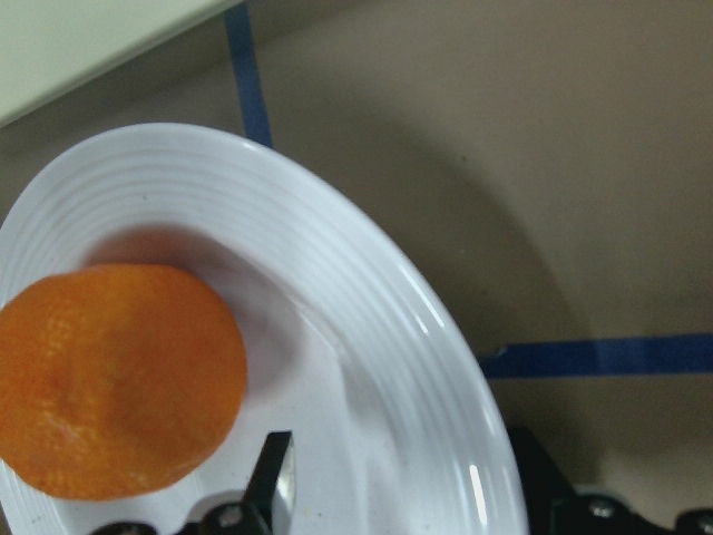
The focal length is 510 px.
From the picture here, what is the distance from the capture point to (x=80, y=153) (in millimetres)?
162

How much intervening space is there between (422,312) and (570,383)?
50 mm

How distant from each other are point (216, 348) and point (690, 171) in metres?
0.14

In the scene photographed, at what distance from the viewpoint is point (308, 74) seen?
15.9 centimetres

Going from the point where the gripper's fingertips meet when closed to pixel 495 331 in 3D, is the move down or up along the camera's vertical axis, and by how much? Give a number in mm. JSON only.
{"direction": "up", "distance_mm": 41}

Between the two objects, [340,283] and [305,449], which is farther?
[305,449]

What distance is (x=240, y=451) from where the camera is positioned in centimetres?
18.7

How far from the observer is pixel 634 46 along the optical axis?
0.12 meters

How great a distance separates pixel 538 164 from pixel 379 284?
0.05 m

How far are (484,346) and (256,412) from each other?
84 millimetres

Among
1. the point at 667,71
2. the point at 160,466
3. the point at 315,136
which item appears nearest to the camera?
the point at 667,71

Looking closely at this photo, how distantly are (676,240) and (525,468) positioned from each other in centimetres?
6.8

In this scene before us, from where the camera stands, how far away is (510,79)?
13.3cm

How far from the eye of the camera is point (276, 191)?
13.4 centimetres

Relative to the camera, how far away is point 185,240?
0.527ft

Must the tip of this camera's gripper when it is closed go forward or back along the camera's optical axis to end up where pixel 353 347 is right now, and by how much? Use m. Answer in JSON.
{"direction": "back", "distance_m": 0.024}

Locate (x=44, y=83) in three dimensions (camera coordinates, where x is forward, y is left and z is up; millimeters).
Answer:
(210, 131, 74)

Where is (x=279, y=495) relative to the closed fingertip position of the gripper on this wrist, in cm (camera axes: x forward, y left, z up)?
(-3.1, 3.2, 0.2)

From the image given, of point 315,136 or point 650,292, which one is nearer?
point 650,292

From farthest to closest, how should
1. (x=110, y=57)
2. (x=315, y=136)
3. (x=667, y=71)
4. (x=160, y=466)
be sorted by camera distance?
(x=110, y=57)
(x=315, y=136)
(x=160, y=466)
(x=667, y=71)

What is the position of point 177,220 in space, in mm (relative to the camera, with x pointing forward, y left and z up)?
(157, 57, 13)

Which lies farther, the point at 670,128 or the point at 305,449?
the point at 305,449

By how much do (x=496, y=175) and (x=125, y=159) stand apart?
110mm

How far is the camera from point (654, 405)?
5.08 inches

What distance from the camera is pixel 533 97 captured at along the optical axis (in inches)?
5.17

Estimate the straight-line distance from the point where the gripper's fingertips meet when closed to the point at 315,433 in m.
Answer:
0.03

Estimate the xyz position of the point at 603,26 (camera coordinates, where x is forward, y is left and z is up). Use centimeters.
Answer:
(12.2, -5.7, 5.7)
